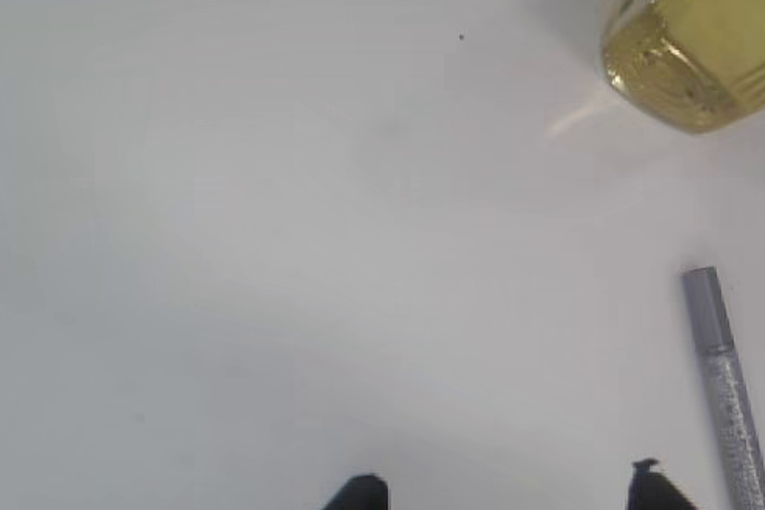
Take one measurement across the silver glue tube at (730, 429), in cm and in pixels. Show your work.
Actual size ≈ 1.5 cm
Opposite edges: (714, 433), (753, 424)
Size in the image = √((753 - 714)² + (433 - 424)²) = 40 px
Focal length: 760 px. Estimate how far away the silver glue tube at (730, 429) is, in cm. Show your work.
Depth = focal length · actual size / size in the image = 760 · 1.5 / 40 = 28.5 cm
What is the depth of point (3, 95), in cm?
23.9
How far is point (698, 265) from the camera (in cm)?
29.6
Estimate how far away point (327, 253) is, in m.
0.26
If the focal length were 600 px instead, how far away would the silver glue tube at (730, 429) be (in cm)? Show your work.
Depth = focal length · actual size / size in the image = 600 · 1.5 / 40 = 22.5 cm
